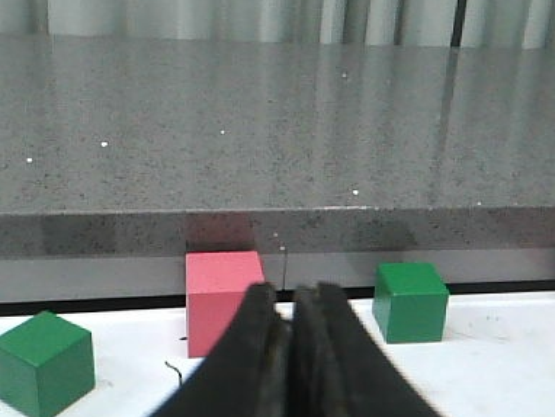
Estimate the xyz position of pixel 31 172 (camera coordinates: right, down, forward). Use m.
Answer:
(-0.216, -0.032, 0.634)

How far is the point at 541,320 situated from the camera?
0.63m

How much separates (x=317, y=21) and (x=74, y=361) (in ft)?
2.64

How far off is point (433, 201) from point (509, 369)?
0.499ft

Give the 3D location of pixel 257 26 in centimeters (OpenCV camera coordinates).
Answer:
(-3.2, -29.2, 113.6)

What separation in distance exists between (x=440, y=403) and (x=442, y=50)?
0.77 m

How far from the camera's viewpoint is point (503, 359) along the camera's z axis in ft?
1.89

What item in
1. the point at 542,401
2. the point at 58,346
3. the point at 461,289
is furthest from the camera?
the point at 461,289

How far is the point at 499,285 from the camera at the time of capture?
667mm

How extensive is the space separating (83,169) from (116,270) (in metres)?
0.10

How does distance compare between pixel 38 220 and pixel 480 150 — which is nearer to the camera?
pixel 38 220

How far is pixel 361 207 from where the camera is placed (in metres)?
0.61

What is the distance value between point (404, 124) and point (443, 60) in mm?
345

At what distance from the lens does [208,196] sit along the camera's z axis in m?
0.61

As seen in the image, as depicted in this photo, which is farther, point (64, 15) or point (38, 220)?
point (64, 15)

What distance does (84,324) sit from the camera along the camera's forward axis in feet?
1.95

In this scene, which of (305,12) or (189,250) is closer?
(189,250)

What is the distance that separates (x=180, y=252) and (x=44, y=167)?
0.498 feet

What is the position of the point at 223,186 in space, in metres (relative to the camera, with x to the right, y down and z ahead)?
(-0.048, -0.019, 0.627)

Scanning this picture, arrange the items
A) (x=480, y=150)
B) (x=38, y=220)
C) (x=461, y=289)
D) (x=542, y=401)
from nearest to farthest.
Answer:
(x=542, y=401), (x=38, y=220), (x=461, y=289), (x=480, y=150)

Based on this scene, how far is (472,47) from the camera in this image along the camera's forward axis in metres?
1.20

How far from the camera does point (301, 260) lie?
0.62m

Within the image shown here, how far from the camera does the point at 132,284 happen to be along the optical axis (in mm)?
611
